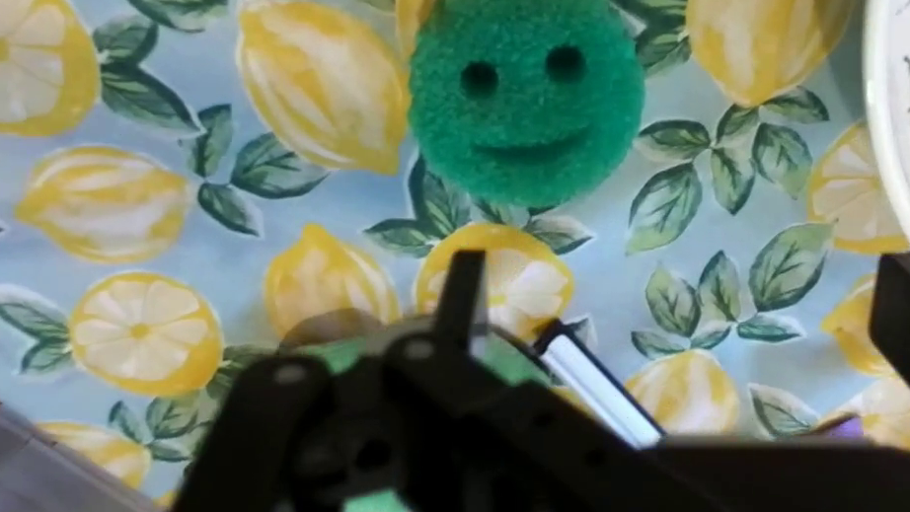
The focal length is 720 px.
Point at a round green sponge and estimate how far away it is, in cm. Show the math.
Position in the image: (528, 74)
Opposite edges: (411, 66), (642, 99)
Apparent span = √((642 − 411)² + (99 − 66)²) = 233 px
Physical span ≈ 9.1 cm
Distance = focal length × physical span ÷ apparent span = 720 × 9.1 ÷ 233 = 28.1 cm
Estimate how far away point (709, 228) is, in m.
0.349
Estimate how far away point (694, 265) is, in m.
0.357
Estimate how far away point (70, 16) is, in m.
0.311
